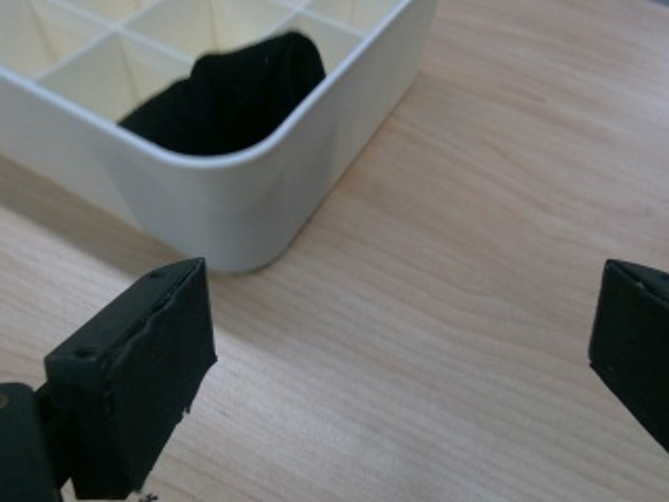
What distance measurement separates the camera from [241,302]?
19.3 centimetres

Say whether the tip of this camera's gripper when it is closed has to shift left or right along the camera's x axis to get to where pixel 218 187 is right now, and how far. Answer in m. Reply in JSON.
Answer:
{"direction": "left", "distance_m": 0.050}

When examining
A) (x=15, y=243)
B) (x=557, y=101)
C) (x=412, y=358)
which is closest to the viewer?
(x=412, y=358)

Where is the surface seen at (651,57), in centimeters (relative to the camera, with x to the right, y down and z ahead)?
(22.9, -14.0, 31.3)

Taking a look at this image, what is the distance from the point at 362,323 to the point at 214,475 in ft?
0.255

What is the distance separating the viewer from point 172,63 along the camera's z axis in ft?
0.678

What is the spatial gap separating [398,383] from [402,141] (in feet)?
0.444

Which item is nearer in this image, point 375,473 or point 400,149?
point 375,473

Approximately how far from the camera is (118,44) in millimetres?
213

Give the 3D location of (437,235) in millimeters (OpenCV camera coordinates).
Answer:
(50, -8, 216)

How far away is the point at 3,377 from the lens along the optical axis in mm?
172

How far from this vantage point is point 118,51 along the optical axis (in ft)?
0.703

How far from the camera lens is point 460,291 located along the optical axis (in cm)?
20.0

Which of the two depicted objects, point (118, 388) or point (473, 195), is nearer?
point (118, 388)

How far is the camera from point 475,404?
173mm

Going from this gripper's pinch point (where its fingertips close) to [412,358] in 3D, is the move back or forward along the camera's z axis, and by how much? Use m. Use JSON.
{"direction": "forward", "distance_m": 0.071}

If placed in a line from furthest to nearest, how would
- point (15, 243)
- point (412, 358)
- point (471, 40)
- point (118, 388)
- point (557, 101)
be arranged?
point (471, 40), point (557, 101), point (15, 243), point (412, 358), point (118, 388)

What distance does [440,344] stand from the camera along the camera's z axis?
0.187 meters

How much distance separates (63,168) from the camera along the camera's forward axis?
19.0 centimetres

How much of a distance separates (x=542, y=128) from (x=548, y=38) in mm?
101

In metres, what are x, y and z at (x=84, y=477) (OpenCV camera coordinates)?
(-0.035, 0.032, 0.065)

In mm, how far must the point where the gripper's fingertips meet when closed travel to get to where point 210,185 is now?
64

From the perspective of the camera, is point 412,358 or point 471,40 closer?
point 412,358

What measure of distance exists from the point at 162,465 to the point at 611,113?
306 mm

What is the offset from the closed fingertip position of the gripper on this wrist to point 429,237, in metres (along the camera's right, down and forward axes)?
(0.030, -0.013, 0.104)

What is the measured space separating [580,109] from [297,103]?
201 millimetres
